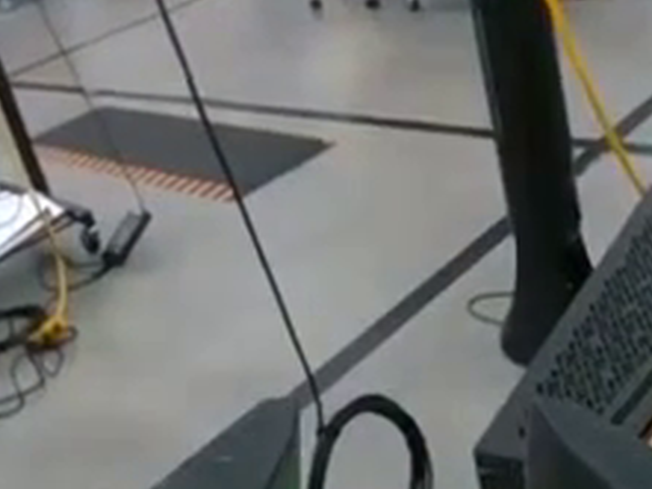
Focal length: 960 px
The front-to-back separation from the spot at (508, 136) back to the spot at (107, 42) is 10.3 feet.
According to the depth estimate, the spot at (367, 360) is 7.0 feet from the camera.
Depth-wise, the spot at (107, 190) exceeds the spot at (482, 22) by 5.3 feet.
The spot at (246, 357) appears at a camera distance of 7.4 feet.
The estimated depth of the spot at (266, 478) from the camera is 0.3 feet.
